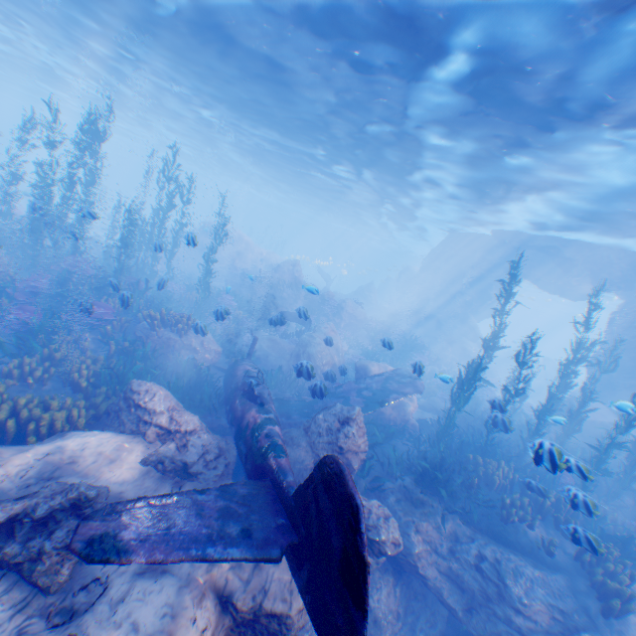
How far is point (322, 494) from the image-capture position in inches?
148

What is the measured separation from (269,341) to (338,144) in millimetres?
13437

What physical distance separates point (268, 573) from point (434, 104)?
50.8 feet

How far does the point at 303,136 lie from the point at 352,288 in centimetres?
5009

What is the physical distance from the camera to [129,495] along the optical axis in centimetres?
572

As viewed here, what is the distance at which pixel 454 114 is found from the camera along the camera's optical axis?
1271 cm

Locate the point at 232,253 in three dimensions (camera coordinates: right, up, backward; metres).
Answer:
(-8.44, 6.29, -31.22)

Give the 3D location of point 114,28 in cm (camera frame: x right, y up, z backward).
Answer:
(-1013, 1443, -1584)

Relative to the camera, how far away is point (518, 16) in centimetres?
778

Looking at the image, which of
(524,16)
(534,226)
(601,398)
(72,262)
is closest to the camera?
(524,16)

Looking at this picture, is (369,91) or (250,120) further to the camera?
(250,120)

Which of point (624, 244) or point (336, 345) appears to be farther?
point (624, 244)

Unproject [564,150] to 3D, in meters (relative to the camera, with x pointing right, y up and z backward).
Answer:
(9.64, 6.54, -12.41)

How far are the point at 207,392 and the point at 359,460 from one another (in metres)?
5.00

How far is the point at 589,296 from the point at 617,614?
1058 centimetres

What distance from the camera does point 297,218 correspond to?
79188mm

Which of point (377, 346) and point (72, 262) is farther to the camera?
point (377, 346)

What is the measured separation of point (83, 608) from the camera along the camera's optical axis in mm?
4035

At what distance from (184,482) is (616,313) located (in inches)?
1036

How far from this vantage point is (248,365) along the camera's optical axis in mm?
11297

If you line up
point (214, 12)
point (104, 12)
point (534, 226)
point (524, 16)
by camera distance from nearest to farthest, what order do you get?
point (524, 16) < point (214, 12) < point (104, 12) < point (534, 226)

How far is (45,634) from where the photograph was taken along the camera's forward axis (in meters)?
3.65

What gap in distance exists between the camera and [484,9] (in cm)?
791
